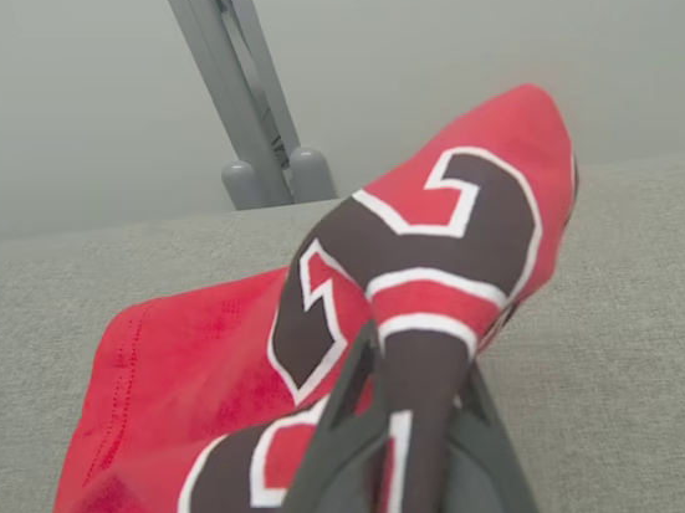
The distance from the camera to pixel (141, 27) is 57.3 centimeters.
Pixel (357, 99) lies at roughly 59.7 centimeters from the camera.
The camera is separated from pixel (331, 63) by 57.6 centimeters.
The distance from the camera to pixel (560, 324) is 25.8 centimeters.
